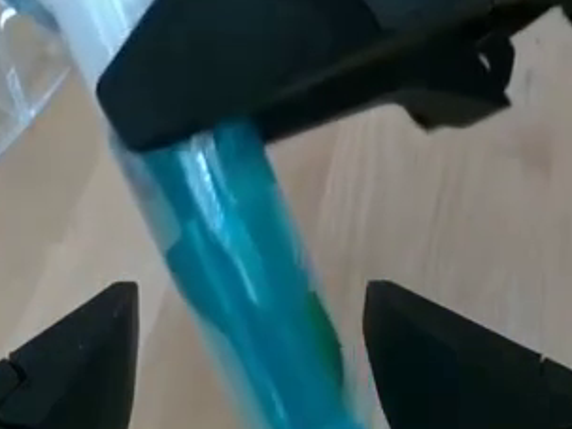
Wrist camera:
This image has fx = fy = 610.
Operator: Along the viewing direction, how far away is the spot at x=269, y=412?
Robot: 9.7cm
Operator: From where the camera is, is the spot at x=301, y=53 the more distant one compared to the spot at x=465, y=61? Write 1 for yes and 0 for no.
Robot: 0
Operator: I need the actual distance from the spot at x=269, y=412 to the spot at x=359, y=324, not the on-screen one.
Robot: 14.6cm
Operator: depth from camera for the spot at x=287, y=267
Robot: 9.5cm
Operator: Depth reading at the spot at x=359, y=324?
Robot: 23.9cm
